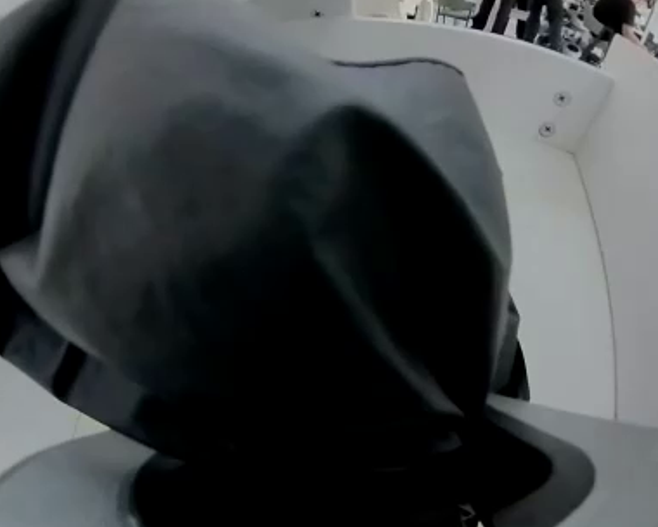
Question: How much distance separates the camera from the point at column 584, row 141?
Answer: 15.1 cm

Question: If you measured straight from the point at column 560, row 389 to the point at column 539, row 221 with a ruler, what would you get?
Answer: 10.9 cm

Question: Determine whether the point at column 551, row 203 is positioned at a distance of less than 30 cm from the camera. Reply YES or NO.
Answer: YES

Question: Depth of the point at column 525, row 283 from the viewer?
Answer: 12.3 cm

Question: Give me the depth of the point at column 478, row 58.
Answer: 15.1 cm

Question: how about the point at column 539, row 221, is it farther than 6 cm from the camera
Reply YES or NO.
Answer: YES

